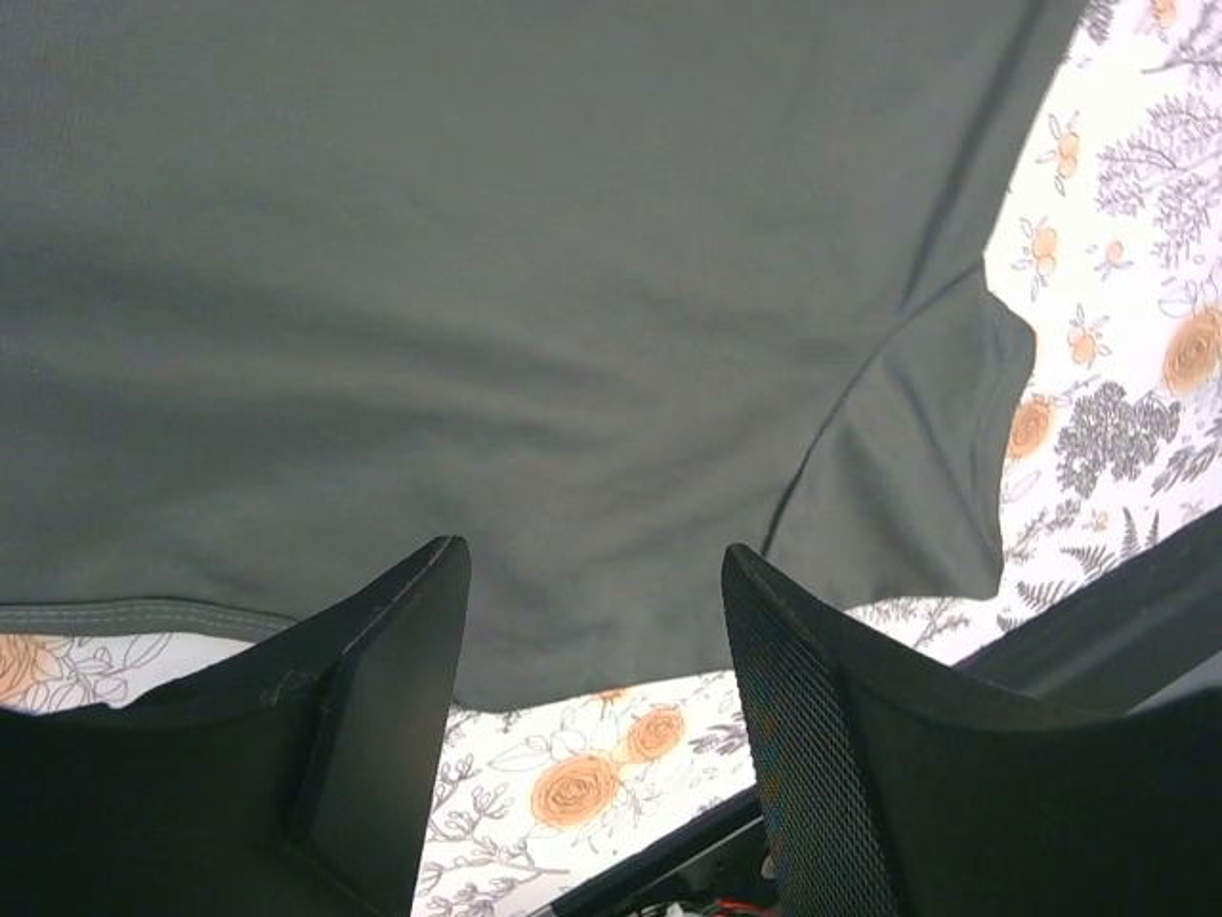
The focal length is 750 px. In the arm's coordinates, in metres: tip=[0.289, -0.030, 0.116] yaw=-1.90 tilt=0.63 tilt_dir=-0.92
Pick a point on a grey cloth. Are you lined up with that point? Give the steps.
Grey cloth: pixel (600, 291)
Going straight down, the gripper lands at: (471, 413)
Gap right in the picture ≈ 0.043 m
Gap up in the picture ≈ 0.037 m
Picture right, in the arm's axes = (cos(yaw), sin(yaw)) = (cos(-1.90), sin(-1.90)) = (-0.323, -0.946)
Picture up, in the arm's axes = (-sin(yaw), cos(yaw)) = (0.946, -0.323)
Move = gap right × picture right + gap up × picture up = 0.043 × (-0.323, -0.946) + 0.037 × (0.946, -0.323) = (0.021, -0.053) m
Target = tip + move = (0.289, -0.030) + (0.021, -0.053) = (0.310, -0.083) m
Distance to move = √(0.021² + (-0.053)²) = 0.057 m
Lined up (within 0.02 m)? 0.057 ≥ 0.02, so no
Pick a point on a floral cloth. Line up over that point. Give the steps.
Floral cloth: pixel (1104, 249)
Going straight down, the gripper lands at: (471, 413)
Gap right in the picture ≈ 0.273 m
Gap up in the picture ≈ 0.046 m
Picture right, in the arm's axes = (cos(yaw), sin(yaw)) = (cos(-1.90), sin(-1.90)) = (-0.323, -0.946)
Picture up, in the arm's axes = (-sin(yaw), cos(yaw)) = (0.946, -0.323)
Move = gap right × picture right + gap up × picture up = 0.273 × (-0.323, -0.946) + 0.046 × (0.946, -0.323) = (-0.045, -0.273) m
Target = tip + move = (0.289, -0.030) + (-0.045, -0.273) = (0.244, -0.303) m
Distance to move = √((-0.045)² + (-0.273)²) = 0.277 m
Lined up before the move (within 0.02 m)? 0.277 ≥ 0.02, so no
